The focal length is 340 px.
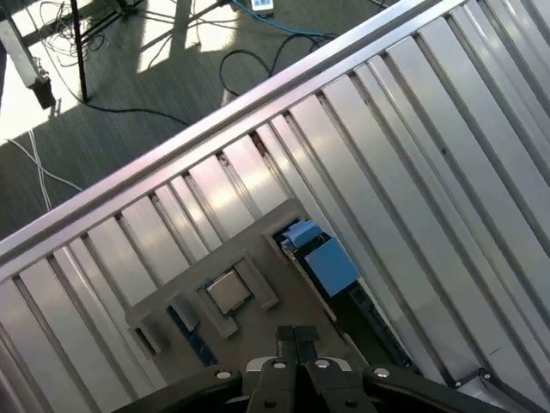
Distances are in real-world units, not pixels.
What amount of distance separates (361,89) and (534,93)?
0.18 meters

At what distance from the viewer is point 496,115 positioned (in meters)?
0.35

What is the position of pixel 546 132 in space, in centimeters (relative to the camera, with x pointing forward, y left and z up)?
(35.4, -28.7, 8.2)

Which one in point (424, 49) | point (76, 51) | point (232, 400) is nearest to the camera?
point (232, 400)

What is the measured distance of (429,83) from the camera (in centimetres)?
35.3

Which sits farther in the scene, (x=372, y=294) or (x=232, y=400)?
(x=372, y=294)

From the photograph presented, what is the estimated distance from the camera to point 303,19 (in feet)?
3.98

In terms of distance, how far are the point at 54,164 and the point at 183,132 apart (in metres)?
1.08

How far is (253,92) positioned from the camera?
34.9cm

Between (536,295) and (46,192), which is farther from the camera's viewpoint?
(46,192)

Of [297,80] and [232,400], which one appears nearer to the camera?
[232,400]

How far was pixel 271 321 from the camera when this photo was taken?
33.2cm

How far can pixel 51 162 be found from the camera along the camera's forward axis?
118.2 cm

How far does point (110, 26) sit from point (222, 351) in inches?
50.56

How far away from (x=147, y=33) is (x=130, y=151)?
16.66 inches

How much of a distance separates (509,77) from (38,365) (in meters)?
0.57

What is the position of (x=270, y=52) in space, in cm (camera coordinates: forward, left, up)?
(120.6, 0.9, 55.8)

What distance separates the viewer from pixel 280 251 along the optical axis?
1.086ft

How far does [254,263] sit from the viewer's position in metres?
0.33

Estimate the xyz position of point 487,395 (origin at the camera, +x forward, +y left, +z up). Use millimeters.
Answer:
(328, -209, -180)

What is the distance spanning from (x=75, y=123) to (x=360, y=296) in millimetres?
1291

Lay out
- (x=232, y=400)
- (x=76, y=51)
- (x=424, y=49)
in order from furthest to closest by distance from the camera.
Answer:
(x=76, y=51)
(x=424, y=49)
(x=232, y=400)

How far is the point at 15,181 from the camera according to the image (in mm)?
1180
